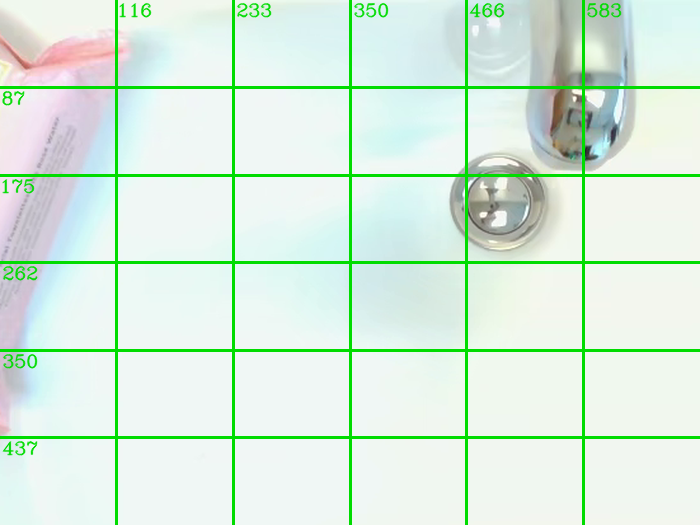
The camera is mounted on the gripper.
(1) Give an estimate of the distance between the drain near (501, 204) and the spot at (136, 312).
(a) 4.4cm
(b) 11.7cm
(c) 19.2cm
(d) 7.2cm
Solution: c
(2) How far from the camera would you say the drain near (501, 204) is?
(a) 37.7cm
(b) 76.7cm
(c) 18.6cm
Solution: a
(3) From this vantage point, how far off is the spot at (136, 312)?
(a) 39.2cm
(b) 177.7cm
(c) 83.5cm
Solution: a
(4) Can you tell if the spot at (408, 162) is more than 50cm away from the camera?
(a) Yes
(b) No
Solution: b
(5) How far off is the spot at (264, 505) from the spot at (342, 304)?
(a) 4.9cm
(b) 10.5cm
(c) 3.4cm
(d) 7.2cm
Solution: b
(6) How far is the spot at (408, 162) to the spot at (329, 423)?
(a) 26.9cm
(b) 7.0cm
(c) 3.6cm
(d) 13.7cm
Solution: d
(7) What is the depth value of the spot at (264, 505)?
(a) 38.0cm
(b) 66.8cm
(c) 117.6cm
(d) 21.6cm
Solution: a
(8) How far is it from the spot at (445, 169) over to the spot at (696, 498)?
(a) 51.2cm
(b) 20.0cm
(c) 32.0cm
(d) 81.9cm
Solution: b
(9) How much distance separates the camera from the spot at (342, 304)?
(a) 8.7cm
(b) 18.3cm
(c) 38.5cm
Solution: c
